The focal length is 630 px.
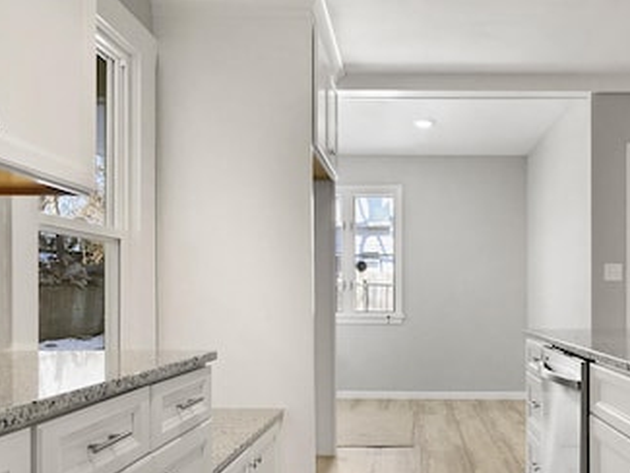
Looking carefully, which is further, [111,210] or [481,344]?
[481,344]

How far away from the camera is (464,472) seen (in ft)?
11.9

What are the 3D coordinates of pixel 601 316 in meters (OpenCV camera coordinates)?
(2.00, 0.56, 4.14)

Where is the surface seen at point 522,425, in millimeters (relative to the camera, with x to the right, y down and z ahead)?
(1688, 1540, 4858)

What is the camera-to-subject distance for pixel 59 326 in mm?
2530

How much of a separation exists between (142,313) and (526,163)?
460cm

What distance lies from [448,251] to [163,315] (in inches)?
152

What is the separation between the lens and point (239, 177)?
10.5 feet

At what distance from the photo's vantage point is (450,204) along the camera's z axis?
6453mm

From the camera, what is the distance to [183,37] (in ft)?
10.7

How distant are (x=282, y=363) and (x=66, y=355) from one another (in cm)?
139

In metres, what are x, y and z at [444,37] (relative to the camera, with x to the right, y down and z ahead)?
(0.77, -1.15, 3.73)

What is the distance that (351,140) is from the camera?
6.01 metres

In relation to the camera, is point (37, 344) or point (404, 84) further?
point (404, 84)

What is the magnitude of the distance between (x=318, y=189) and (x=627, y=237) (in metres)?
2.17

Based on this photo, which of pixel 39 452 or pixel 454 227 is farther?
pixel 454 227

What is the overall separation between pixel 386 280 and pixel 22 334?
4.68m

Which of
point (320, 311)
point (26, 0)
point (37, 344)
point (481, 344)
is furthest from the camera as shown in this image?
point (481, 344)

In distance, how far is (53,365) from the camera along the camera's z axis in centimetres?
160

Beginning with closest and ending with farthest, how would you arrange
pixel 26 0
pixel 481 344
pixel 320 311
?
1. pixel 26 0
2. pixel 320 311
3. pixel 481 344

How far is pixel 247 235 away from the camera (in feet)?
10.4

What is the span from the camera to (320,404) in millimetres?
3966

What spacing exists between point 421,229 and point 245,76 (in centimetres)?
362
